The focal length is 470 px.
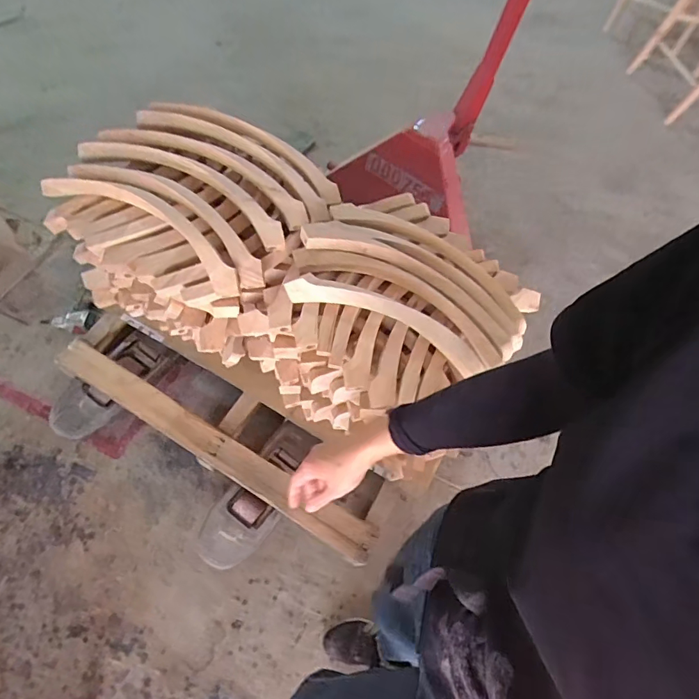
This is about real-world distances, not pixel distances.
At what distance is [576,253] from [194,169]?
4.971 feet

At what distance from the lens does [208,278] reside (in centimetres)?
95.0

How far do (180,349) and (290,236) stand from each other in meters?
0.475

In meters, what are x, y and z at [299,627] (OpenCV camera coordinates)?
(-0.123, 0.691, 1.172)

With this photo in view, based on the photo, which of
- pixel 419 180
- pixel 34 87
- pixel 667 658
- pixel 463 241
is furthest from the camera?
pixel 34 87

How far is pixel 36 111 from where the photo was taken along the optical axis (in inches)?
68.67

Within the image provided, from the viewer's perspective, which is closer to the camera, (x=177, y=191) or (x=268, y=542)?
(x=177, y=191)

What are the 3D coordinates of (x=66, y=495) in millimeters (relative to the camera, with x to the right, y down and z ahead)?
(-722, 373, 1204)

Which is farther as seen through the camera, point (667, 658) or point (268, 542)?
point (268, 542)

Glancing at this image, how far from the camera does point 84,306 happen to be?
1386 mm

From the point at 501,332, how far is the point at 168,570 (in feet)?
3.214

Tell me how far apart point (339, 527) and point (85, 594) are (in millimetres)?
622

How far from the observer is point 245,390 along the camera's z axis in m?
1.289

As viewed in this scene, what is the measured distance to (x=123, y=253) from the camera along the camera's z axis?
38.20 inches

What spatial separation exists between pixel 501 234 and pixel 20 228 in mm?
1639

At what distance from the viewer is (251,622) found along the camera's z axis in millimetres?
1162

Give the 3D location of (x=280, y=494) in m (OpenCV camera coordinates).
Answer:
(-0.175, 0.366, 1.192)

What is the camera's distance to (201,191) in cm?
103.0

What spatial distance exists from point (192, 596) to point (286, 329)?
2.363ft

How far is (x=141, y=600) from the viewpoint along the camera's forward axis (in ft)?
3.728

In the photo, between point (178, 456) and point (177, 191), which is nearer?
point (177, 191)

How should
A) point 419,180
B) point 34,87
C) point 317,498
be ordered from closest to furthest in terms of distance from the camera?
point 317,498, point 419,180, point 34,87

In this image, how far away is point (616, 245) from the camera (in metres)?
1.966
